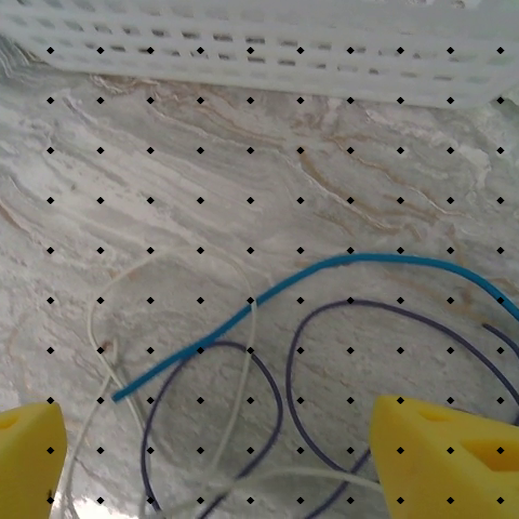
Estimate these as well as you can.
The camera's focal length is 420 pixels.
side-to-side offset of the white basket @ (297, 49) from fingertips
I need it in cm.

2.7 right

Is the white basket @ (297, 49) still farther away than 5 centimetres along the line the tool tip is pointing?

Yes

